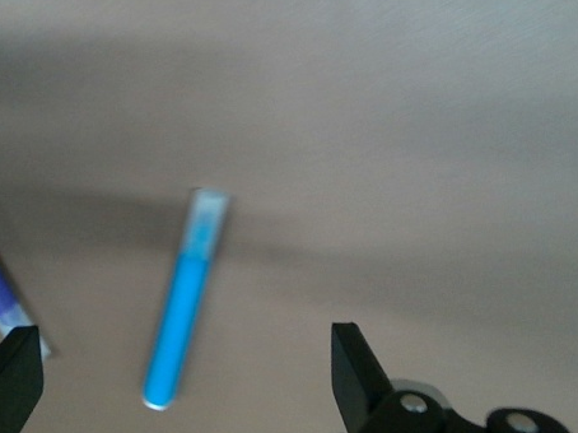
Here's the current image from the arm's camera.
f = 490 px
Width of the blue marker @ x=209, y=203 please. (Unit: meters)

I'd say 0.017 m.

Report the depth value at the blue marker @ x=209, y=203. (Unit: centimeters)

Close to 25.5 cm.

